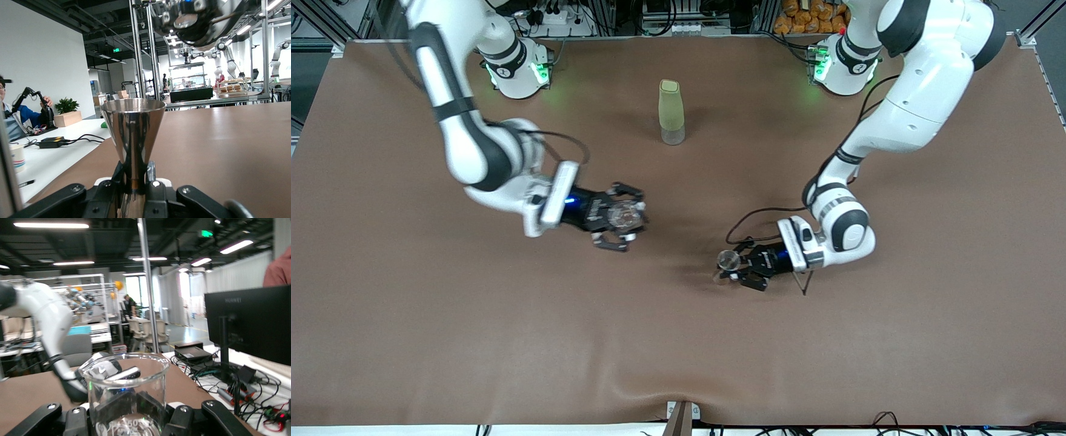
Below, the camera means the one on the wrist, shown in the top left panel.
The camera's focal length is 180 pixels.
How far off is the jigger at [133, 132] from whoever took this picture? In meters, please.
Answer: 0.112m
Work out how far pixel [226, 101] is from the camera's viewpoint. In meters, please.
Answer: 1.894m
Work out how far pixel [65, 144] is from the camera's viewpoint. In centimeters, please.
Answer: 85.5cm
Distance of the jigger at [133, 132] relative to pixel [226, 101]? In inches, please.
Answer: 78.3in
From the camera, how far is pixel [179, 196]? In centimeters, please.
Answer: 10.9cm
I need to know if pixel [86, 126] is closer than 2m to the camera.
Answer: Yes
